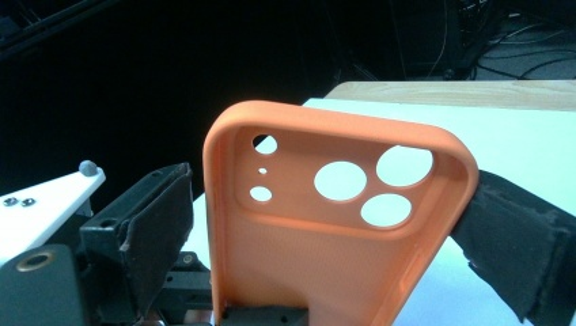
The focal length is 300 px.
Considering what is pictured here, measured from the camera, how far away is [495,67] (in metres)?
1.505

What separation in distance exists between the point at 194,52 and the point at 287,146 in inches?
41.41

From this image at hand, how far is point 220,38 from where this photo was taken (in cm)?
107.9

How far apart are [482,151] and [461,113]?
0.080 metres

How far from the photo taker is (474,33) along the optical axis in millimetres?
1505

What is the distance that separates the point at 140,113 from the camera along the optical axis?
0.898 meters

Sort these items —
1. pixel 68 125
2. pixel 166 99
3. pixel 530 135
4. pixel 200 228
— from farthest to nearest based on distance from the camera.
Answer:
pixel 166 99, pixel 68 125, pixel 200 228, pixel 530 135

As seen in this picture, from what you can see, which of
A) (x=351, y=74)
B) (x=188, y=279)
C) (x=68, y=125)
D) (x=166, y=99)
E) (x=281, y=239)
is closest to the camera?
(x=281, y=239)

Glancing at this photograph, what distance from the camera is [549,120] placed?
0.312 metres

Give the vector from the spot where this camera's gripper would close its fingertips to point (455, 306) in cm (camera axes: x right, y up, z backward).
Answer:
(11.6, -10.0, -10.5)

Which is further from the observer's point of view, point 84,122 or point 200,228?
point 84,122

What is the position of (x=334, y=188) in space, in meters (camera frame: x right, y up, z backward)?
(0.059, -0.032, -0.369)

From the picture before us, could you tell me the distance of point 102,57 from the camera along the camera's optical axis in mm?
804

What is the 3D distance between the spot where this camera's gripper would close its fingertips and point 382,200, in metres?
0.234

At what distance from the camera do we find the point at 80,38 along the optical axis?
765 millimetres

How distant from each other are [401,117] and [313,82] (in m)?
1.130

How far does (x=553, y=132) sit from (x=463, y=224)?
313mm

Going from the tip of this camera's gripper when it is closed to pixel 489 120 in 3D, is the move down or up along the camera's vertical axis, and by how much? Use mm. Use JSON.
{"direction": "up", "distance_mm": 57}

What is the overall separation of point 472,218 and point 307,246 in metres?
0.047

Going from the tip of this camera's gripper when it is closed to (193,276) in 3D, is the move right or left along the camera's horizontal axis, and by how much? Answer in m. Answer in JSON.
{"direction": "left", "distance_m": 0.059}

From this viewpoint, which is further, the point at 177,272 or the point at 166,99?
the point at 166,99

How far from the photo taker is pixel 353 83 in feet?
1.979

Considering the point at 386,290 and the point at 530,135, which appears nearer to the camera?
the point at 386,290

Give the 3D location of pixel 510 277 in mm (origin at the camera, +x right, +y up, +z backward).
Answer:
(52, -27, -69)

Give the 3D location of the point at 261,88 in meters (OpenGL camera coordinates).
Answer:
(-0.111, 0.314, -1.262)

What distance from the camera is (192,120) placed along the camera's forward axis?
1.034 m

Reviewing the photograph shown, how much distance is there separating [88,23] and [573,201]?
3.314 feet
